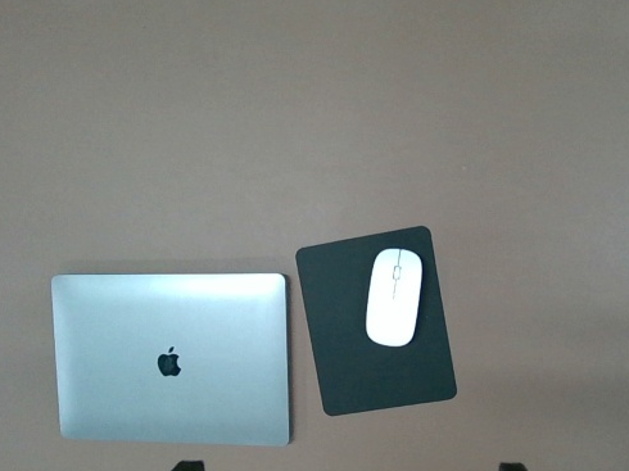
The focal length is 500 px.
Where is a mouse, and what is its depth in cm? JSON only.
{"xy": [392, 298], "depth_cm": 57.5}
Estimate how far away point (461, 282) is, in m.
0.59
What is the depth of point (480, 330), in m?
0.59
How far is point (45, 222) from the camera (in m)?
0.63
